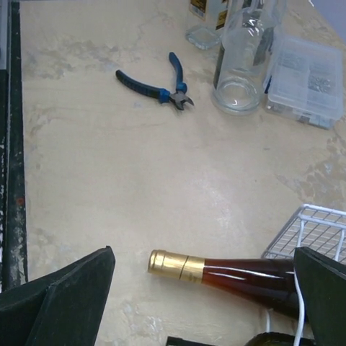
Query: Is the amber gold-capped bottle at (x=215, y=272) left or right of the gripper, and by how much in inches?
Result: Right 0.4 in
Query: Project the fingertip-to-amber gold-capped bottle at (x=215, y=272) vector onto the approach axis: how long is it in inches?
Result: 4.1 in
